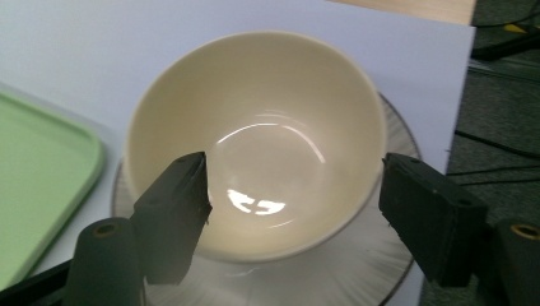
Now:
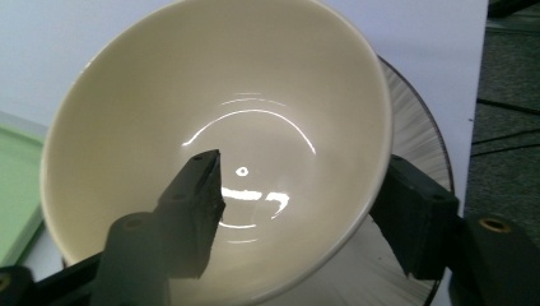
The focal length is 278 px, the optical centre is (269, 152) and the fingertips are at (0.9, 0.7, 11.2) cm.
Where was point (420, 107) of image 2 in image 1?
[408, 136]
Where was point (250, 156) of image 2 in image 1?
[266, 161]
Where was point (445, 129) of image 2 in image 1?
[426, 156]
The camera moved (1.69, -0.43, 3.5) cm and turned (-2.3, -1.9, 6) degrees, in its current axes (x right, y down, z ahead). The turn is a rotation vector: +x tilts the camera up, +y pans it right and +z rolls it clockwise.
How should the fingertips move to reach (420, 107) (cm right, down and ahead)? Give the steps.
Match in image 1: (408, 136)
Lens distortion: small
With the camera's turn undone = (408, 136) rotated by (2.3, 1.9, -6) degrees = (417, 109)
Disparity in x = 417 - 420 = -3 px, too small to triangulate
Estimated depth ≈ 13.1 cm
Right of the camera = (x - centre x) × depth / focal length = (420 - 269) × 13.1 / 278 = 7.1 cm
Down from the camera = (y - centre y) × depth / focal length = (107 - 152) × 13.1 / 278 = -2.1 cm
Offset = (right, down, depth) - fingertips = (7.1, -2.1, 13.1) - (0.9, 0.7, 11.2) = (6.2, -2.8, 1.9) cm
Would closing now pinch that exact spot? no
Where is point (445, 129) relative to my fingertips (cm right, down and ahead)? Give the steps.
Match in image 1: (426, 156)
Lens distortion: small
With the camera's turn undone = (426, 156) rotated by (2.3, 1.9, -6) degrees = (438, 128)
Disparity in x = 438 - 445 = -7 px, too small to triangulate
Estimated depth ≈ 15.7 cm
Right of the camera = (x - centre x) × depth / focal length = (445 - 269) × 15.7 / 278 = 9.9 cm
Down from the camera = (y - centre y) × depth / focal length = (129 - 152) × 15.7 / 278 = -1.3 cm
Offset = (right, down, depth) - fingertips = (9.9, -1.3, 15.7) - (0.9, 0.7, 11.2) = (9.0, -2.0, 4.5) cm
Would closing now pinch that exact spot? no
